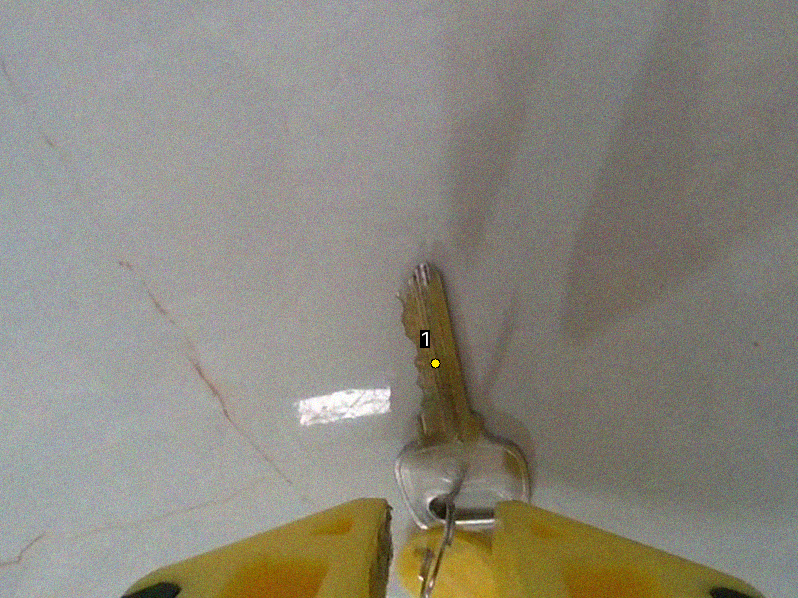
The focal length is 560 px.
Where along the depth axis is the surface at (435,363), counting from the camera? about 3.9 inches
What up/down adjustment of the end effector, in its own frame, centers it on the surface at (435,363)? 0.9 inches up
